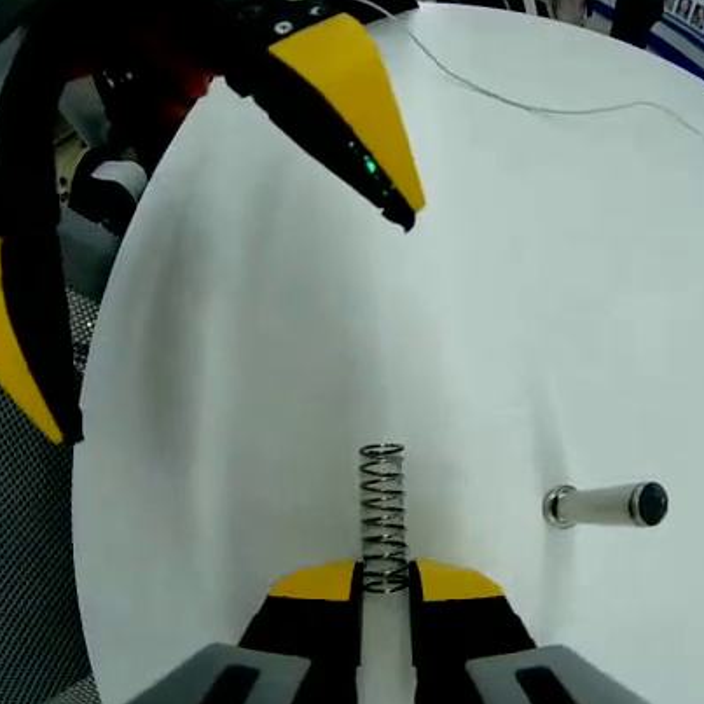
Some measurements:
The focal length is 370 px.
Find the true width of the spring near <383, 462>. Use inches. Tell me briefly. A gripper closing on the spring near <383, 462> needs an opening of about 0.6 inches.
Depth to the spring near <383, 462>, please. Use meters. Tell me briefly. Seen from the camera, the spring near <383, 462> lies at a depth of 0.131 meters.
